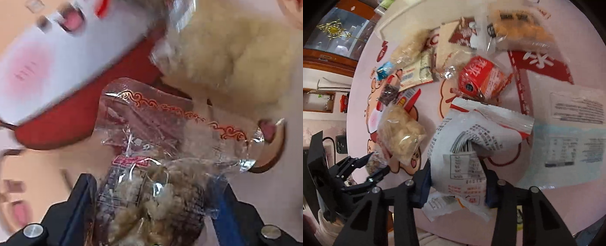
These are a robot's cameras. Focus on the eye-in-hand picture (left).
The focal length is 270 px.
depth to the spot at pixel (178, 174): 100 mm.
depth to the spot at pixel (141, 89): 126 mm.
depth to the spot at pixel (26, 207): 150 mm.
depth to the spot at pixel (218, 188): 98 mm.
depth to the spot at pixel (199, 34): 108 mm.
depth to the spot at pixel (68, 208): 88 mm.
